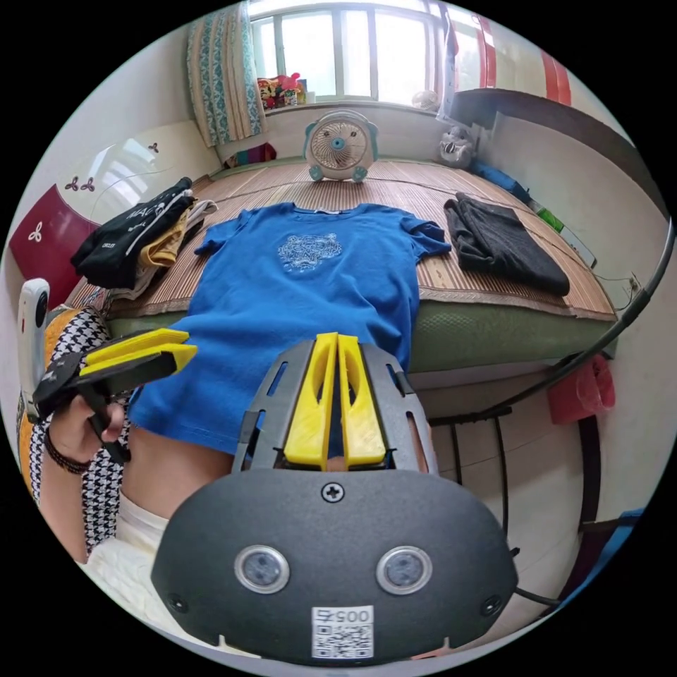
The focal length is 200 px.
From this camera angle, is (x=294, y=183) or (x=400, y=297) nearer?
(x=400, y=297)

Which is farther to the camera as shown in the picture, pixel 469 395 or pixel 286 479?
pixel 469 395

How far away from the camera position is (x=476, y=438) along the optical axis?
1.915 feet

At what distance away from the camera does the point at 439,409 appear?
662 mm

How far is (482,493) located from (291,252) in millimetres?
955

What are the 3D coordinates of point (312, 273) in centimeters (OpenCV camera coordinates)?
(-5.2, -12.3, 33.8)

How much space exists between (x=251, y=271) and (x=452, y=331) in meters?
0.377

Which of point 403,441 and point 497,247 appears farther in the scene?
point 497,247

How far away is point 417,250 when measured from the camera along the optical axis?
34.5cm

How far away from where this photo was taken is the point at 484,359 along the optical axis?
0.325 meters

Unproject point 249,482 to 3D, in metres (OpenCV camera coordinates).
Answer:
(-0.026, 0.040, 0.045)

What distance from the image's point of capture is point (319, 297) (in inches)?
11.73

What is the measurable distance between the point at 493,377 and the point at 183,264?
3.693 feet

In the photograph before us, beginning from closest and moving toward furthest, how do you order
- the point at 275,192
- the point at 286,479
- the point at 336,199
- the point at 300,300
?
the point at 286,479
the point at 300,300
the point at 336,199
the point at 275,192

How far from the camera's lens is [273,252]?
377 millimetres

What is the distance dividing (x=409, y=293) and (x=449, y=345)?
11.9 centimetres

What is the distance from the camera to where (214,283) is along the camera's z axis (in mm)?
328

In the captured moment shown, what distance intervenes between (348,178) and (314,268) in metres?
0.575

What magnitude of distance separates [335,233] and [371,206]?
16.6cm

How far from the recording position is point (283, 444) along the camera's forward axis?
2.44 inches

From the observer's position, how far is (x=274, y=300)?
0.291 m

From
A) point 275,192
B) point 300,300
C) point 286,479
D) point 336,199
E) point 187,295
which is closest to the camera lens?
point 286,479

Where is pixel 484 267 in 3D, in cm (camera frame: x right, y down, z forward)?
(27.3, -14.2, 30.3)
